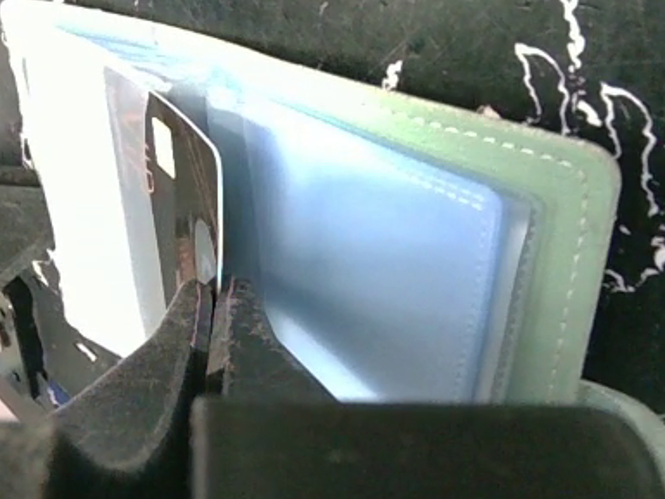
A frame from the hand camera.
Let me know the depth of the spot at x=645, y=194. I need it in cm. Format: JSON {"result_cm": 10.6}
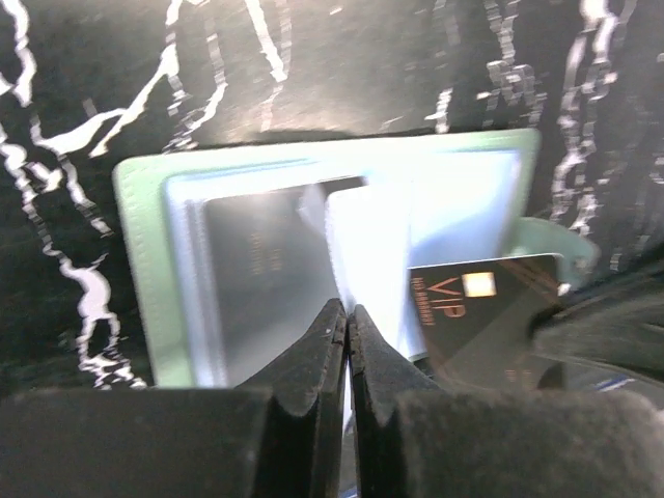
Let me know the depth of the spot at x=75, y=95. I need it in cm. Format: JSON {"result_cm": 12.0}
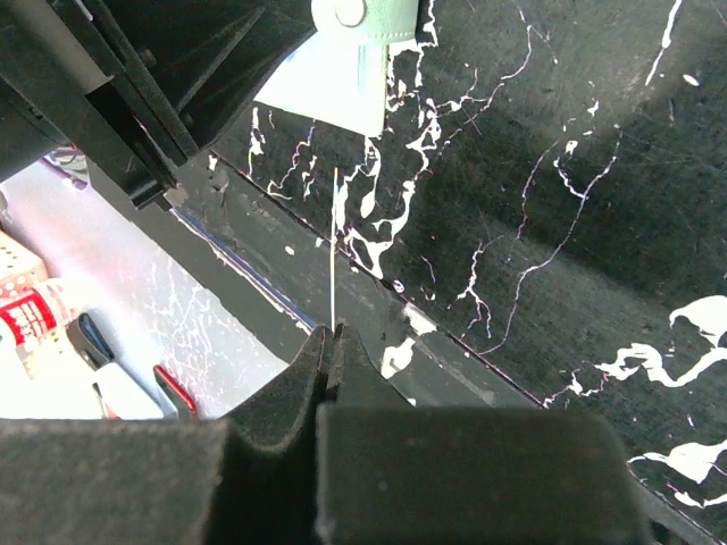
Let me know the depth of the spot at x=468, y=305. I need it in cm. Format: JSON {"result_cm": 21.8}
